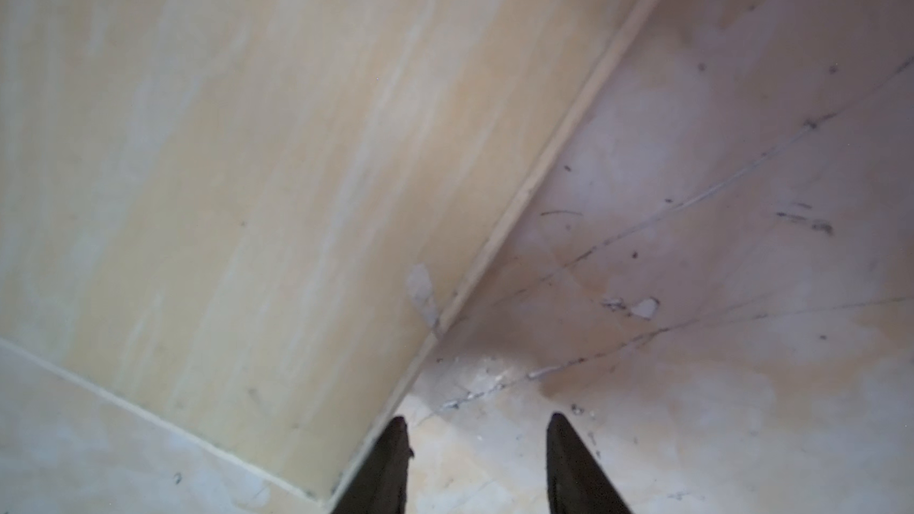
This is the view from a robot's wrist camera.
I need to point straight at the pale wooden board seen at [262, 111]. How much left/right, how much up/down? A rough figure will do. left by 52 millimeters, up by 74 millimeters
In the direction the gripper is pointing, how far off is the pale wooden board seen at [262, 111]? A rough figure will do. 28 millimeters
